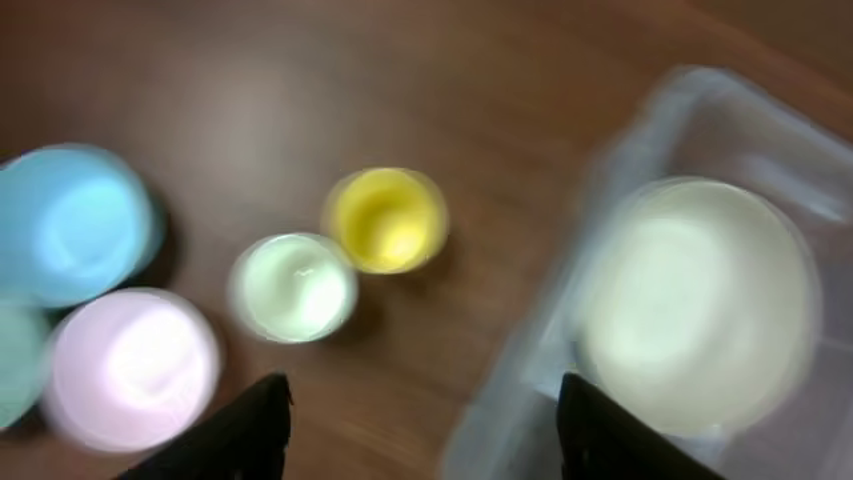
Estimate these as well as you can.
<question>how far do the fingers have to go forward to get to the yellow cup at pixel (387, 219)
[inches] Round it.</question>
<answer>11 in</answer>
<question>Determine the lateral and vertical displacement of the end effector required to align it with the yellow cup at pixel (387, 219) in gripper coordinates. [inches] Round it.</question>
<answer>1 in left, then 3 in down</answer>
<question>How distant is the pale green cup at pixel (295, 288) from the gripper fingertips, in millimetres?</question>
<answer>308 mm</answer>
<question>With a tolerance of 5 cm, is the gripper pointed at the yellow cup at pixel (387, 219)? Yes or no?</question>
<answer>No</answer>
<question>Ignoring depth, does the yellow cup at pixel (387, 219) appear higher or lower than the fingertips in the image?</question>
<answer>Higher</answer>
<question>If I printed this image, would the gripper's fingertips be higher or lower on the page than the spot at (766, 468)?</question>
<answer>Higher</answer>
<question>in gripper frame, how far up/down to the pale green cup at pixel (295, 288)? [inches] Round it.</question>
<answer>5 in down</answer>
